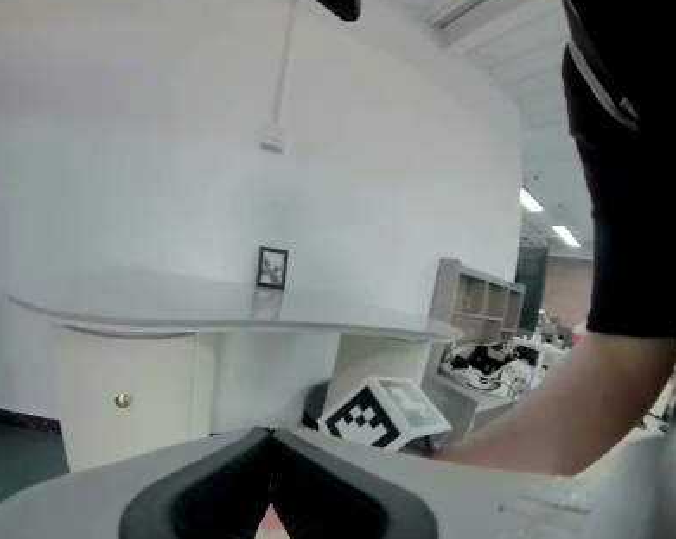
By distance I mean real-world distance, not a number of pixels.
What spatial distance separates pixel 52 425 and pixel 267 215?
127.1cm

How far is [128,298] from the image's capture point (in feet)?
1.219

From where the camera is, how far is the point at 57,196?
1.826 feet

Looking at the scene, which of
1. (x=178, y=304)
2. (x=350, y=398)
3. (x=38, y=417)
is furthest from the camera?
(x=38, y=417)

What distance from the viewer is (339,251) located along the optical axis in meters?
1.128

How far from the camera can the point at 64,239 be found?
578 mm

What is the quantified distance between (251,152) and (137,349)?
0.829 metres

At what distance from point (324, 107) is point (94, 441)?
1349 mm

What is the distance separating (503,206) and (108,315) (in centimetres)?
225.0

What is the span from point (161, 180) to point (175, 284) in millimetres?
403

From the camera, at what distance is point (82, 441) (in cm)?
27.3

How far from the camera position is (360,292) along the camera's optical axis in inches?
47.14

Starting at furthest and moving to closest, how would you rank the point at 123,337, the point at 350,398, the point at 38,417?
the point at 38,417
the point at 123,337
the point at 350,398

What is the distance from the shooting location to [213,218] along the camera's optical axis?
33.76 inches

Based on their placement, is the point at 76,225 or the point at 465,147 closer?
the point at 76,225

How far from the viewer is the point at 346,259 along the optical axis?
1149mm

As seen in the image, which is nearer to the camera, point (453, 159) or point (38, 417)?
point (38, 417)

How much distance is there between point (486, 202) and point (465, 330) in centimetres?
83.6

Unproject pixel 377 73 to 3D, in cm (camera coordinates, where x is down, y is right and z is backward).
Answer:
(-98.8, 24.4, -121.4)

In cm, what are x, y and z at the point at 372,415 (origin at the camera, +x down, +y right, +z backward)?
(11.2, 3.1, -18.7)

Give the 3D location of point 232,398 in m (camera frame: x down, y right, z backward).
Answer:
(0.529, -0.414, -0.917)

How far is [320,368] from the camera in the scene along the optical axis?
112.0cm

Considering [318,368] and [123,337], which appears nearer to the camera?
[123,337]
